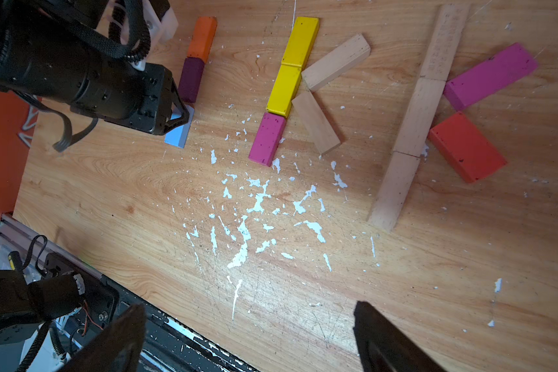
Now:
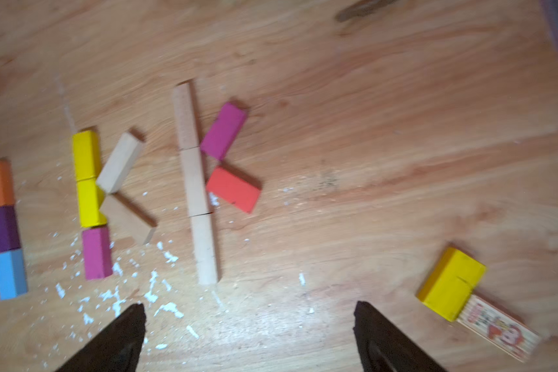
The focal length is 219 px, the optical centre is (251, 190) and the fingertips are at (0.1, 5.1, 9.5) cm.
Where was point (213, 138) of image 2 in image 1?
[471, 79]
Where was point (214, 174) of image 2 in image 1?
[449, 120]
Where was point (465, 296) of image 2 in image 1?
out of view
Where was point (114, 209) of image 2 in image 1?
[307, 107]
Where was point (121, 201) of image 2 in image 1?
[317, 103]
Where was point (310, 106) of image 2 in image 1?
out of view
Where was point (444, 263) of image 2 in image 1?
out of view
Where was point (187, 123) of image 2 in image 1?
[445, 51]
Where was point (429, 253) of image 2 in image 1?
out of view
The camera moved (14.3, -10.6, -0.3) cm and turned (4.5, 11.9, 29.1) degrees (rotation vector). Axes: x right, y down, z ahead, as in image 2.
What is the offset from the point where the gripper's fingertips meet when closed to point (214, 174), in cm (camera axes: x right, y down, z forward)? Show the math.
Match in image 1: (449, 120)
Lens distortion: small
Without the rotation = (449, 120) rotated by (-4.5, -11.9, -29.1) degrees = (332, 82)
Parallax in x = 332 − 214 = 118 px
Pixels from centre = 332 − 251 = 81 px
Depth = (focal length × move right − pixels from centre × move ahead) ÷ parallax = (219 × 14.3 − 81 × (-0.3)) ÷ 118 = (3131.7 − (-24.3)) ÷ 118 = 3156 ÷ 118 = 26.7 cm
Right of the camera ≈ -4.5 cm
Down from the camera ≈ -1.8 cm
Offset = (right, down, depth) − fingertips = (-4.5, -1.8, 26.7) − (0.1, 5.1, 9.5) = (-4.6, -6.9, 17.2) cm
Would the fingertips close on that exact spot? no
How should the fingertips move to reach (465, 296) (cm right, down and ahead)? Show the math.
Match in image 1: out of view, so can't triangulate
Depth ≈ 20.9 cm
Right of the camera ≈ 20.5 cm
Down from the camera ≈ 9.5 cm
Offset = (right, down, depth) − fingertips = (20.5, 9.5, 20.9) − (0.1, 5.1, 9.5) = (20.4, 4.4, 11.4) cm
Would the fingertips close on that exact spot? no
